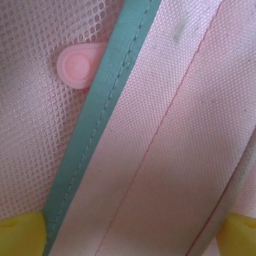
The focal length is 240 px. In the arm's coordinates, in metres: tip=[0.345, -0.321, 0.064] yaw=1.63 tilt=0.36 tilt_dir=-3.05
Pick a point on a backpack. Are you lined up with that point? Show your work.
Backpack: pixel (177, 141)
Spot straight below the gripper: (131, 223)
Gap right in the picture ≈ 0.018 m
Gap up in the picture ≈ 0.032 m
Picture right, in the arm's axes = (cos(yaw), sin(yaw)) = (cos(1.63), sin(1.63)) = (-0.059, 0.998)
Picture up, in the arm's axes = (-sin(yaw), cos(yaw)) = (-0.998, -0.059)
Move = gap right × picture right + gap up × picture up = 0.018 × (-0.059, 0.998) + 0.032 × (-0.998, -0.059) = (-0.033, 0.016) m
Target = tip + move = (0.345, -0.321) + (-0.033, 0.016) = (0.312, -0.305) m
Distance to move = √((-0.033)² + 0.016²) = 0.037 m
Lined up (within 0.02 m)? 0.037 ≥ 0.02, so no
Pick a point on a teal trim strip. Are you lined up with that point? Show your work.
Teal trim strip: pixel (99, 123)
Spot straight below the gripper: (131, 223)
Gap right in the picture ≈ -0.010 m
Gap up in the picture ≈ 0.039 m
Picture right, in the arm's axes = (cos(yaw), sin(yaw)) = (cos(1.63), sin(1.63)) = (-0.059, 0.998)
Picture up, in the arm's axes = (-sin(yaw), cos(yaw)) = (-0.998, -0.059)
Move = gap right × picture right + gap up × picture up = -0.010 × (-0.059, 0.998) + 0.039 × (-0.998, -0.059) = (-0.038, -0.012) m
Target = tip + move = (0.345, -0.321) + (-0.038, -0.012) = (0.307, -0.333) m
Distance to move = √((-0.038)² + (-0.012)²) = 0.040 m
Lined up (within 0.02 m)? 0.040 ≥ 0.02, so no
